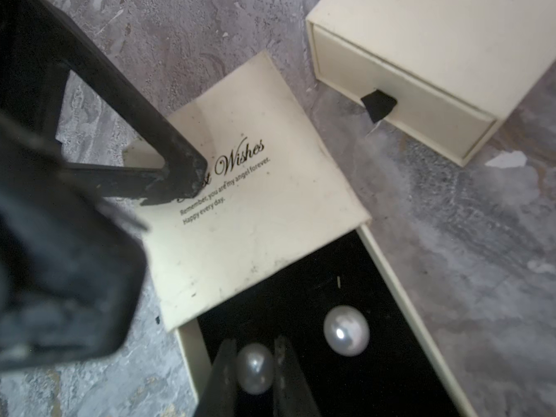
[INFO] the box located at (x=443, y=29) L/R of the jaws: right
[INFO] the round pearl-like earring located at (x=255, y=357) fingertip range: 0.4 inches
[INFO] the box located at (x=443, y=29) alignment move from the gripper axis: right 2.5 inches and up 3.7 inches
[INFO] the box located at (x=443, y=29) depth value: 3.7 inches
